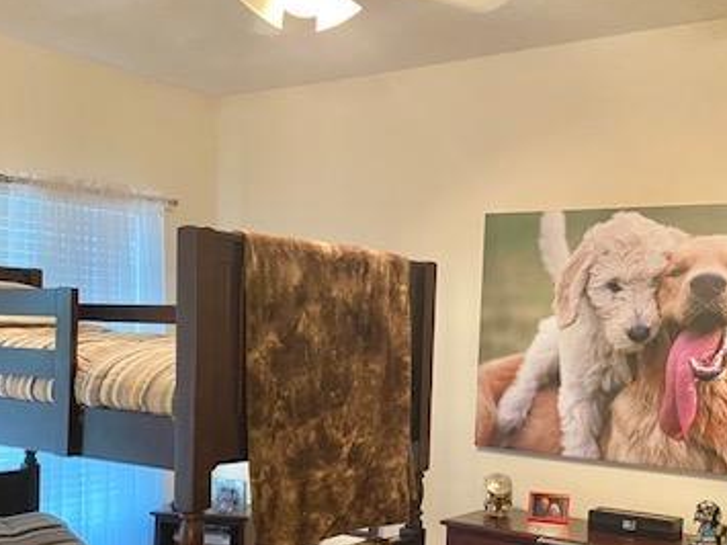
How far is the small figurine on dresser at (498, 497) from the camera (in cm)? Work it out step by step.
Edge pixels: (498, 473), (498, 517)
True size ≈ 17.2 cm
Size in the image = 517 − 473 = 44 px
Focal length ≈ 990 px
Distance = focal length × true size ÷ size in the image = 990 × 17.2 ÷ 44 = 387.0 cm
